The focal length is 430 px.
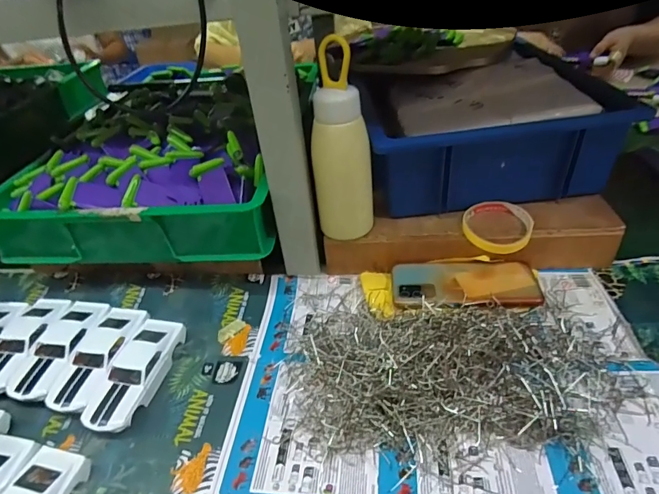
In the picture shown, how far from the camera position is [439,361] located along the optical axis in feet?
1.32

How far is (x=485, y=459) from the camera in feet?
1.21

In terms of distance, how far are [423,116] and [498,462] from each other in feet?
1.31

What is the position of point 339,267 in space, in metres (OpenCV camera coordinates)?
(0.012, 0.026, 0.557)

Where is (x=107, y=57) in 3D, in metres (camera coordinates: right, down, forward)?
(-0.761, -0.650, 1.485)

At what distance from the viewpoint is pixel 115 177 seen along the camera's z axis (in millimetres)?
503

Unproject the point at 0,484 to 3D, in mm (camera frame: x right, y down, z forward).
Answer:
(-280, 203, 370)

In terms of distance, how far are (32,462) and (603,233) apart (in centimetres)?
62.5

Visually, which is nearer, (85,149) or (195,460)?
(195,460)

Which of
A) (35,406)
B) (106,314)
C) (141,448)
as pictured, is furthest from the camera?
(106,314)

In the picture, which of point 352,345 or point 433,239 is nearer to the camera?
point 352,345

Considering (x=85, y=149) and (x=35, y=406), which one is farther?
(x=85, y=149)

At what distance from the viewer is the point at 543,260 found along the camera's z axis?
20.80 inches

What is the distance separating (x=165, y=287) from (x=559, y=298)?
0.49 m

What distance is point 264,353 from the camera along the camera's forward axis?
48.1cm

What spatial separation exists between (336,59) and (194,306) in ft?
1.44

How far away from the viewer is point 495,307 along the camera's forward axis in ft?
1.52

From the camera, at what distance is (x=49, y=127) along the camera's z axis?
31.90 inches

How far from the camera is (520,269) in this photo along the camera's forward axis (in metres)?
0.51

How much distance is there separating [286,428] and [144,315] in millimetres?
228

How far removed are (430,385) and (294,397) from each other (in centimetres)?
13.4

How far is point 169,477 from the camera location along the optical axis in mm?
385

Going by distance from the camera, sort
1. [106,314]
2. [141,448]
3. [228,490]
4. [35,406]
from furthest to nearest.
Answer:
[106,314] → [35,406] → [141,448] → [228,490]
